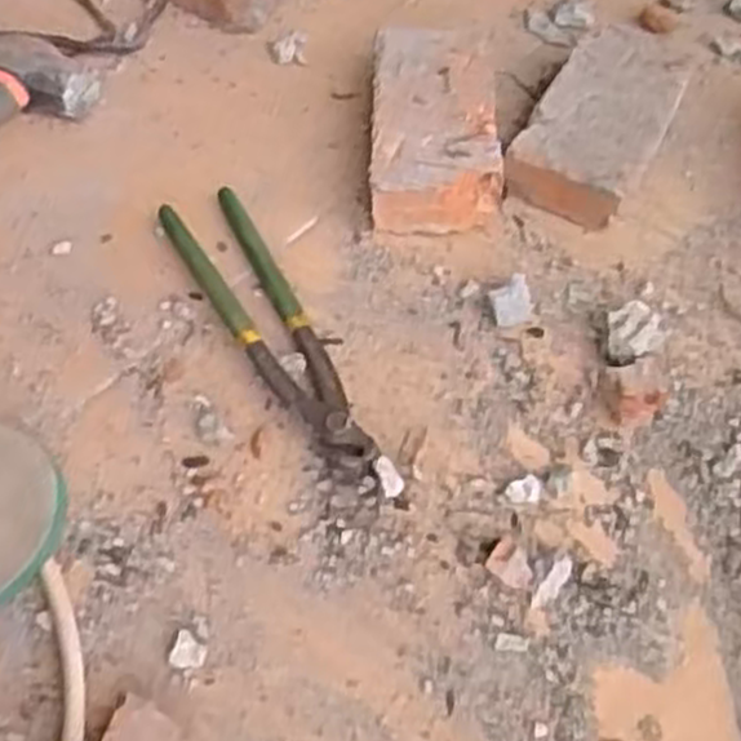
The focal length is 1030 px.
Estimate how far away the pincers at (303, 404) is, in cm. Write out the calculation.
Endpoints: (169, 205), (334, 468)
Actual size ≈ 18.0 cm
Size in the image = sqrt((334 - 169)^2 + (468 - 205)^2) = 310 px
Distance = focal length * actual size / size in the image = 1030 * 18.0 / 310 = 59.8 cm
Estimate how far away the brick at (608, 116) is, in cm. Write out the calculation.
Endpoints: (655, 36), (544, 210)
Actual size ≈ 14.6 cm
Size in the image = sqrt((655 - 544)^2 + (210 - 36)^2) = 206 px
Distance = focal length * actual size / size in the image = 1030 * 14.6 / 206 = 73.0 cm
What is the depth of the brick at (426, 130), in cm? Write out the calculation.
Endpoints: (436, 28), (434, 235)
Actual size ≈ 14.3 cm
Size in the image = sqrt((436 - 434)^2 + (235 - 28)^2) = 207 px
Distance = focal length * actual size / size in the image = 1030 * 14.3 / 207 = 71.2 cm
